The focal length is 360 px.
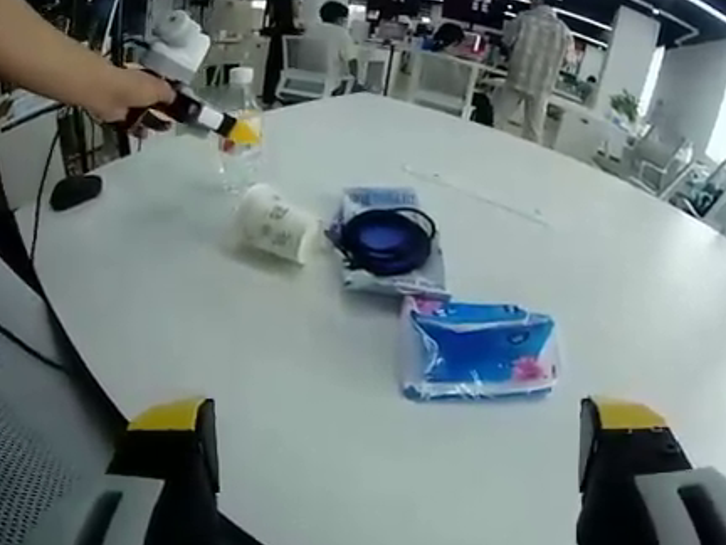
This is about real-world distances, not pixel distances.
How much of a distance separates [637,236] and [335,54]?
9.360 feet

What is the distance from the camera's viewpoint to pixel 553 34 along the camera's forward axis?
1.908 m

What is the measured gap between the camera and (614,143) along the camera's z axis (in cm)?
236.4

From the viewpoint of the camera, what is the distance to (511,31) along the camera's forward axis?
6.855 feet

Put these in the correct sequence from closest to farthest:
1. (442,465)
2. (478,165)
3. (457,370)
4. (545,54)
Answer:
(442,465), (457,370), (478,165), (545,54)

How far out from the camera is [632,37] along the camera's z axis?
3.241 m

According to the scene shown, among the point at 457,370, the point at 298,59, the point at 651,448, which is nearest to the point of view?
the point at 651,448

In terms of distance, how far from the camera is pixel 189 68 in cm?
30.2

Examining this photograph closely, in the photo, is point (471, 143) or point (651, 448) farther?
point (471, 143)

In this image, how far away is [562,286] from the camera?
1.295 feet

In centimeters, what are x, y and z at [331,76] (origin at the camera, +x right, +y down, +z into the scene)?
(-29.9, -167.4, 270.9)

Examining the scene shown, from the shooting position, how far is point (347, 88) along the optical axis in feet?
9.071

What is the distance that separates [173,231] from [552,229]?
556 mm

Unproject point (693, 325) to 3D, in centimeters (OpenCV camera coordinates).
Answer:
(48.3, 9.1, 34.9)

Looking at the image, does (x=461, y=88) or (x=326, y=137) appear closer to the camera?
(x=326, y=137)

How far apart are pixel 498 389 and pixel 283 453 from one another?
17.3 cm

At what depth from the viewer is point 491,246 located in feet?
1.476

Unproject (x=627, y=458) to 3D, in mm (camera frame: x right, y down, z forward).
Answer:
(67, 51, 63)

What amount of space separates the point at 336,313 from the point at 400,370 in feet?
0.267

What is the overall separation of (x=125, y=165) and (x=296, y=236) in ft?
1.474

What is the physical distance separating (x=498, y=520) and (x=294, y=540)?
13.0 centimetres

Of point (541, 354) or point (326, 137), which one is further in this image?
point (326, 137)

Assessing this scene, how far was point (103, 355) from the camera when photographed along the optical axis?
241 millimetres
